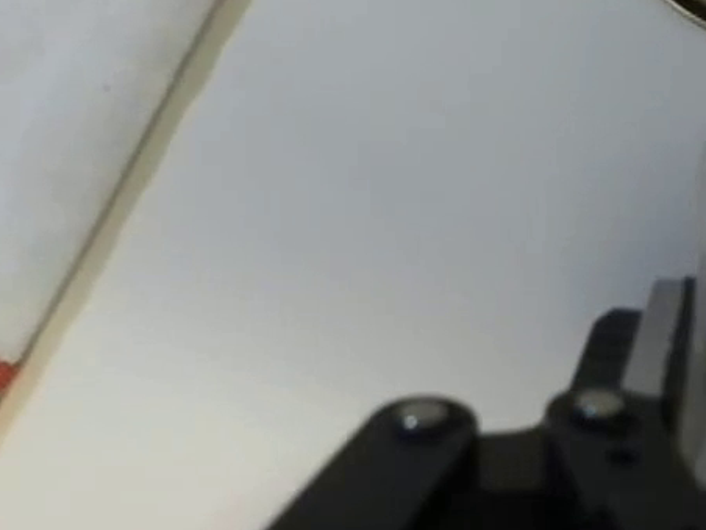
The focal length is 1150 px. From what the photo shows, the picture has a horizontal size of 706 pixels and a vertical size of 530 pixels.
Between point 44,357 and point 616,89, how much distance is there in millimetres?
158

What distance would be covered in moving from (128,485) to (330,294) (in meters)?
0.076

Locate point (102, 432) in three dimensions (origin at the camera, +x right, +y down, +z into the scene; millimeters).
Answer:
(-62, 42, 310)

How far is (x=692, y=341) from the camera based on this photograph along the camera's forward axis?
0.153m

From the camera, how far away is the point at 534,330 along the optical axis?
0.275m

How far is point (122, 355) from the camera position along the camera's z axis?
30.2 centimetres

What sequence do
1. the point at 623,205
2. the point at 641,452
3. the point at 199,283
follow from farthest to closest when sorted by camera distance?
the point at 199,283 > the point at 623,205 > the point at 641,452

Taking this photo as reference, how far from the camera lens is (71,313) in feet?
0.991

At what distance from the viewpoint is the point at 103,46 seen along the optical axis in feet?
0.913

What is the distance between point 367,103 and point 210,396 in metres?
0.086

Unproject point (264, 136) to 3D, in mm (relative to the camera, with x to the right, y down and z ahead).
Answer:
(-20, -31, 278)

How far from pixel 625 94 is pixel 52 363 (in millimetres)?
159

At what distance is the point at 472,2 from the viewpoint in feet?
0.847

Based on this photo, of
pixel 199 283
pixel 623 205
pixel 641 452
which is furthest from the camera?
pixel 199 283

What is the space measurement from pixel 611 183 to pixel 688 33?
39 millimetres

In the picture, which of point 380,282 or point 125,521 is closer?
point 380,282

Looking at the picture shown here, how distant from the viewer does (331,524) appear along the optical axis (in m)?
0.108

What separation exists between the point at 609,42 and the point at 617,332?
0.119 metres

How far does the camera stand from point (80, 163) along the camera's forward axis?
11.32 inches

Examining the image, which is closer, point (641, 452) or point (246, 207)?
point (641, 452)

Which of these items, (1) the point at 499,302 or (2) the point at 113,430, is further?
(2) the point at 113,430

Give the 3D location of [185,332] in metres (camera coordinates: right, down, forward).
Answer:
(-0.040, 0.016, 0.296)

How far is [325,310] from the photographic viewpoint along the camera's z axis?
11.26 inches
